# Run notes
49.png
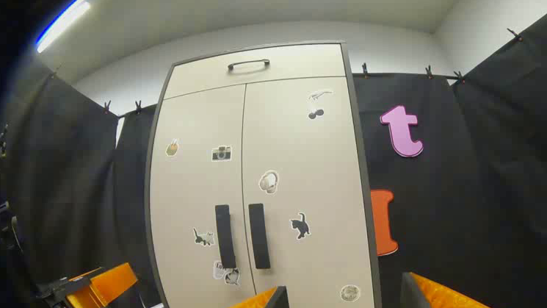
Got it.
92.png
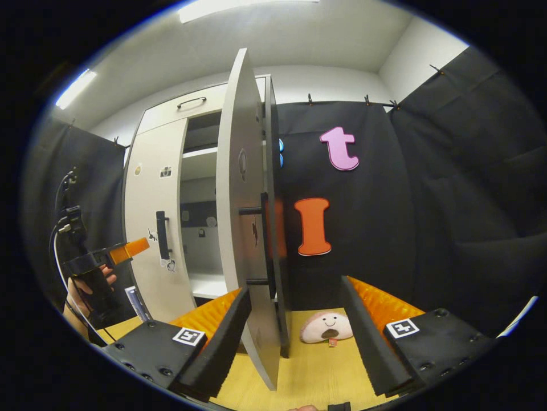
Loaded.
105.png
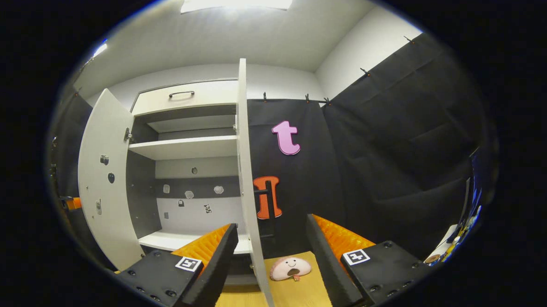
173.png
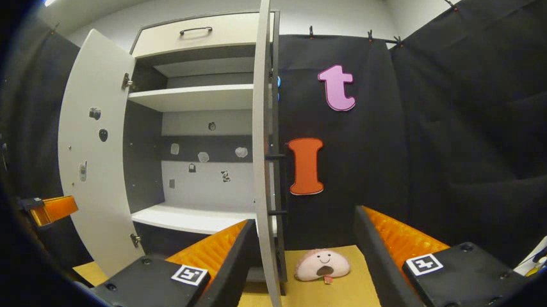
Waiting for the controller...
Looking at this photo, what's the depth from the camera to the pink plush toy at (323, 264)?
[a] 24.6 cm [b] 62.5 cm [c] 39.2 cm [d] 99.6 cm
b
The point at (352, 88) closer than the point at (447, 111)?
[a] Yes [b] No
b
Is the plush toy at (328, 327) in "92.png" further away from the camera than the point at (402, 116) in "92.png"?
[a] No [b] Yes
a
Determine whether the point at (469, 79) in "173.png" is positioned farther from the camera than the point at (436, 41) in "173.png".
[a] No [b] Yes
a
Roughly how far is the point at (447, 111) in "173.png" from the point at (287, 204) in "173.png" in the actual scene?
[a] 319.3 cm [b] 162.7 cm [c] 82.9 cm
c
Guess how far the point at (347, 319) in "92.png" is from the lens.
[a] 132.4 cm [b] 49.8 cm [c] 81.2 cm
b
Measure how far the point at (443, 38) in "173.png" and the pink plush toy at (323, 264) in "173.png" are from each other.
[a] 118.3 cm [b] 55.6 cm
a
